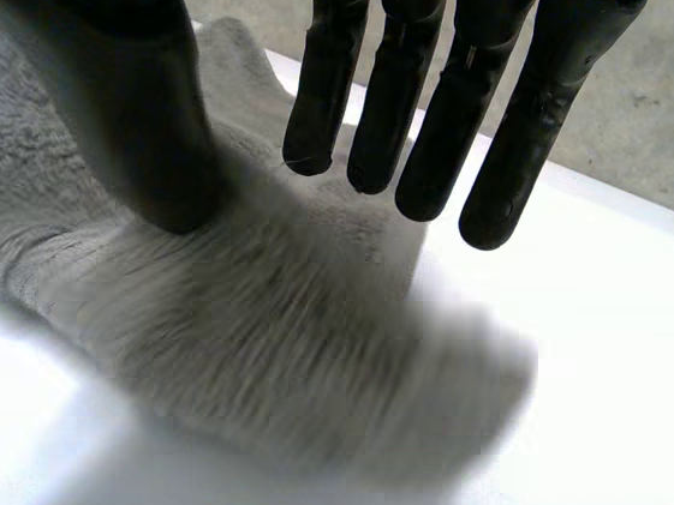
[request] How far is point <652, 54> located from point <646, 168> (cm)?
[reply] Roughly 13.5 centimetres
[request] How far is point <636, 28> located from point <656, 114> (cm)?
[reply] Roughly 10.4 centimetres
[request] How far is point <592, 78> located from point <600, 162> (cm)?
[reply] Roughly 10.6 centimetres
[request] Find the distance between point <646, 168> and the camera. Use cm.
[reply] Roughly 58.1 centimetres
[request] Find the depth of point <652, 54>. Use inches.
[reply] Roughly 21.1 inches
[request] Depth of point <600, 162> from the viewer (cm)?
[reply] Roughly 60.0 centimetres
